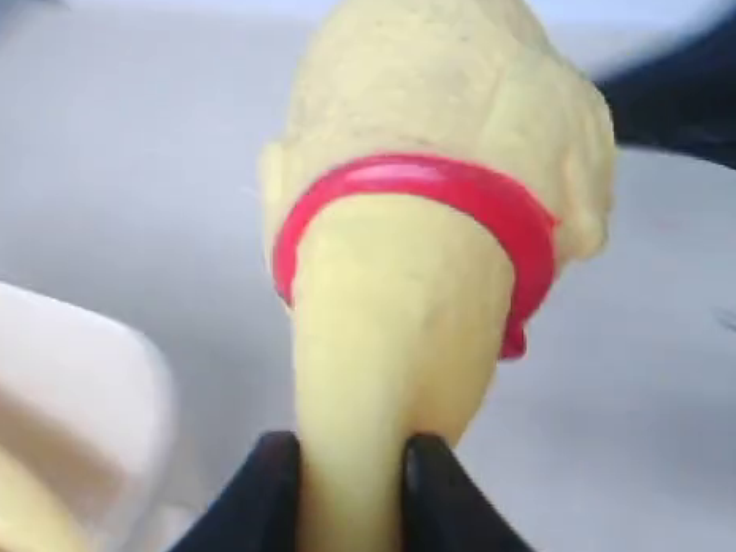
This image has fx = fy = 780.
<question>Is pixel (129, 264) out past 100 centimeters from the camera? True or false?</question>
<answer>False</answer>
